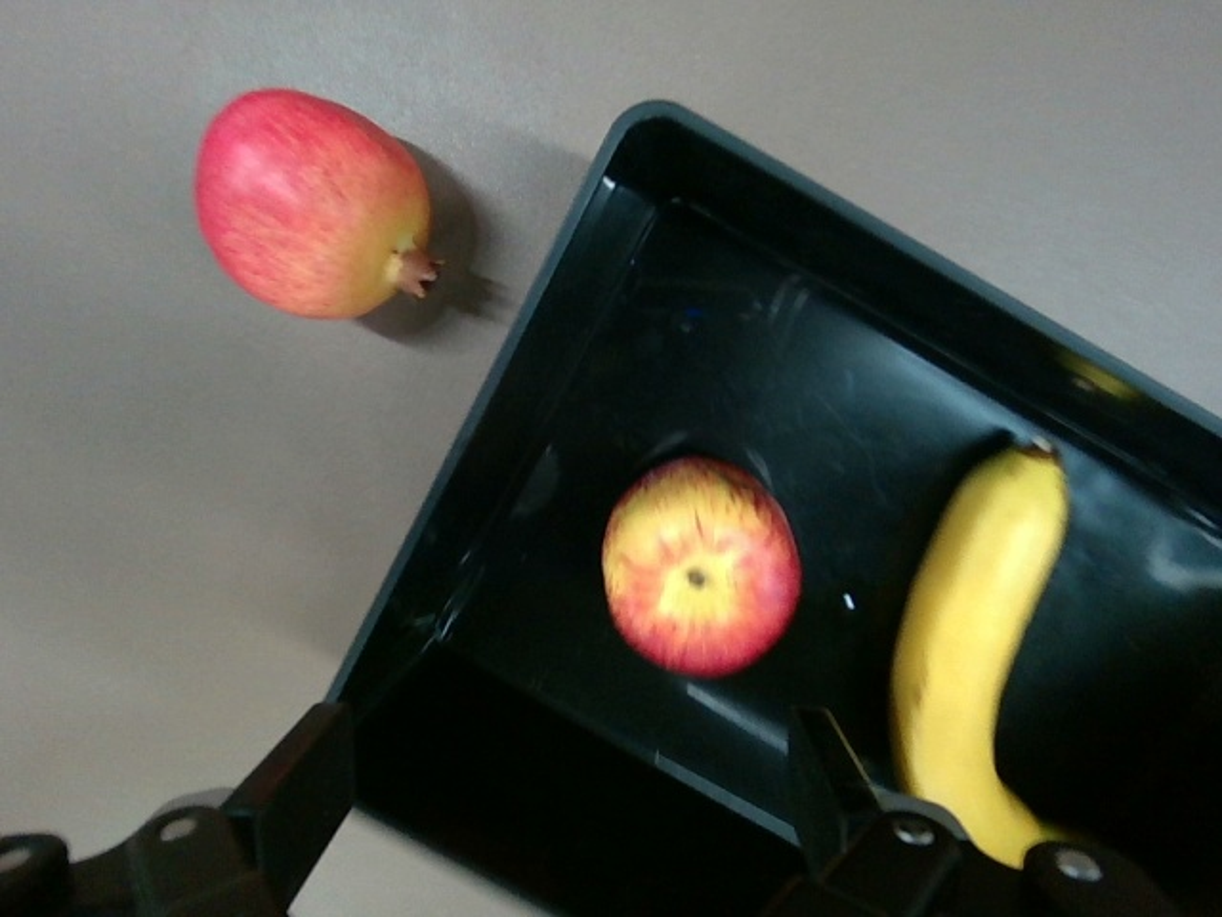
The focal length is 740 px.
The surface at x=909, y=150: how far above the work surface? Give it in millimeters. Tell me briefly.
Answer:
It's 0 mm up.
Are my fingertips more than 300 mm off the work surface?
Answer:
No.
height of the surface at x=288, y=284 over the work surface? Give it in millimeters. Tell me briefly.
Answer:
Its height is 64 mm.
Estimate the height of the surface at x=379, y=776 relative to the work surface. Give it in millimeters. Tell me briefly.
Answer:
It's 80 mm up.
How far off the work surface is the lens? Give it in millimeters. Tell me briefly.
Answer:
It's 303 mm up.
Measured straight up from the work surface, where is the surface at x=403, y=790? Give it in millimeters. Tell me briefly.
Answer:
It's 79 mm up.
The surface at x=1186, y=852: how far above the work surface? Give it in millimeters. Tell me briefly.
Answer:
Its height is 30 mm.
